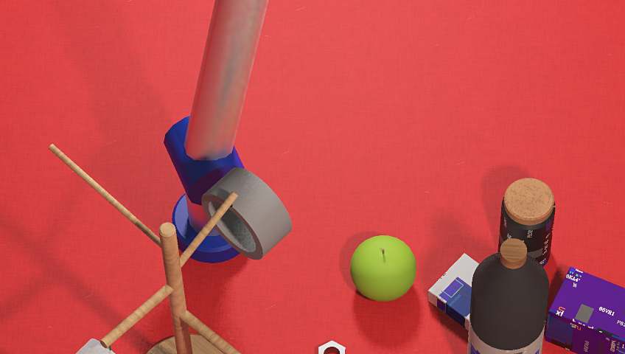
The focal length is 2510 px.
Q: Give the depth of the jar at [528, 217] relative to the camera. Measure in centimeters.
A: roughly 302 cm
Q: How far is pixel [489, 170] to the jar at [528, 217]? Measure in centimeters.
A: roughly 20 cm
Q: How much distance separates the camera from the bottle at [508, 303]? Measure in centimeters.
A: roughly 282 cm
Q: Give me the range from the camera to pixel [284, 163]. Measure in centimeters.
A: roughly 322 cm
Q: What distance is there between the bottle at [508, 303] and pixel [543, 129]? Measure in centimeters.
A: roughly 47 cm
